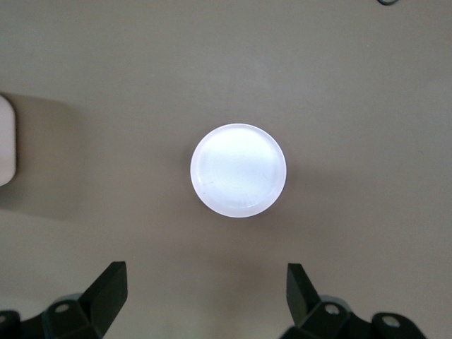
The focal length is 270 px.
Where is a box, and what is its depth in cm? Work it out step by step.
Location: (6, 149)
Edge pixels: (8, 100), (8, 182)
Span in the image = 182 - 100 = 82 px
True span ~ 16.9 cm
Depth = focal length * true span / span in the image = 270 * 16.9 / 82 = 55.6 cm
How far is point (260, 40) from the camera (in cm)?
50.0
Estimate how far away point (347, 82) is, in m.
0.500
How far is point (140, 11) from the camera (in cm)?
50.9
